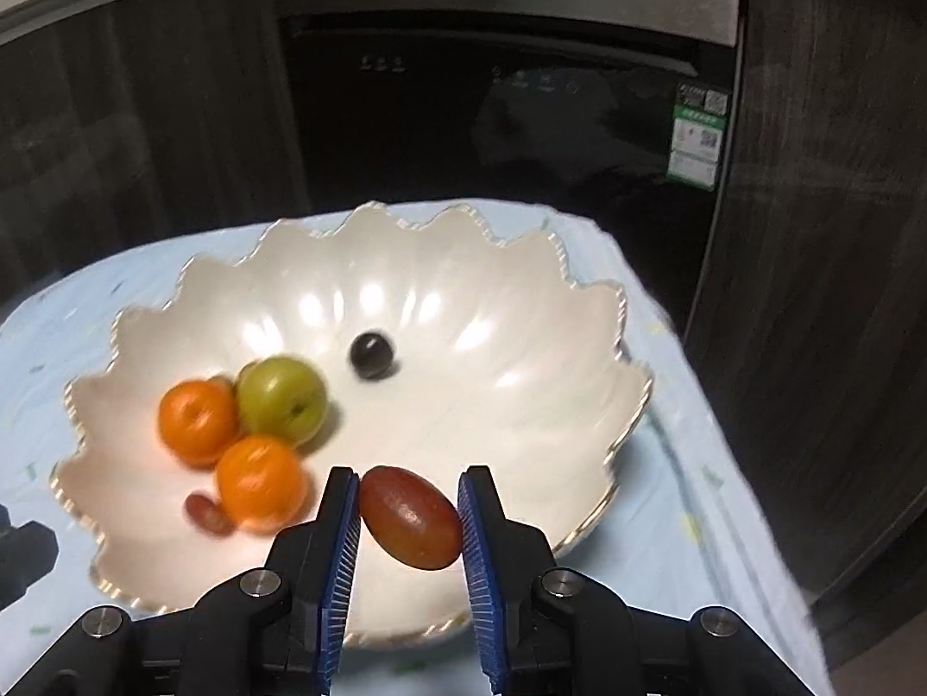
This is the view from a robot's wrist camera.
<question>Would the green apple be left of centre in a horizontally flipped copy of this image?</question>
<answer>no</answer>
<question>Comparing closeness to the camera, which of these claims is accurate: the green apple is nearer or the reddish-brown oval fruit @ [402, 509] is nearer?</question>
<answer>the reddish-brown oval fruit is nearer</answer>
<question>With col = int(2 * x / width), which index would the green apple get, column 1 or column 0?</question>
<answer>column 0</answer>
